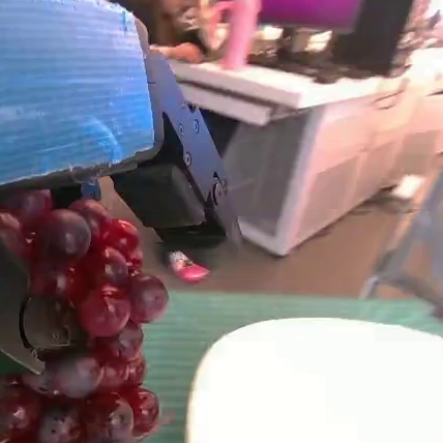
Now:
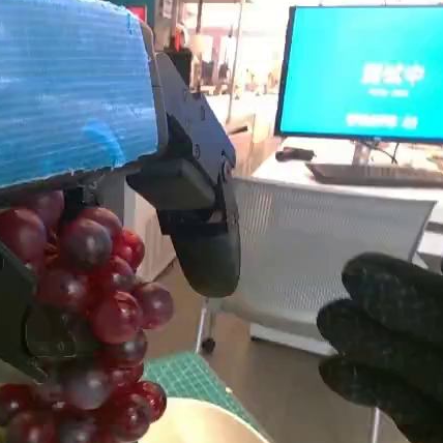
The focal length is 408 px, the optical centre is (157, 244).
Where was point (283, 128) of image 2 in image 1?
out of view
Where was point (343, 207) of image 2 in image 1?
out of view
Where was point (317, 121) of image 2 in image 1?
out of view
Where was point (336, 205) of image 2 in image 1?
out of view
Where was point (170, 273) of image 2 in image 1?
[326, 237]
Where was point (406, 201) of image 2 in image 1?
out of view
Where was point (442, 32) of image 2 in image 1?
out of view
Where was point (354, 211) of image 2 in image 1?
out of view
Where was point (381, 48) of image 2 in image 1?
out of view
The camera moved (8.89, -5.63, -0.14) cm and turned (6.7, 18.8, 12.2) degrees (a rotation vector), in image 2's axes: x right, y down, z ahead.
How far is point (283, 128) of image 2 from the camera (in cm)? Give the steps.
In image 1: out of view, so can't triangulate
Depth by eye ≈ 132.4 cm
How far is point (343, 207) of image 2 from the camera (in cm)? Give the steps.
In image 1: out of view, so can't triangulate
Depth by eye ≈ 96.9 cm
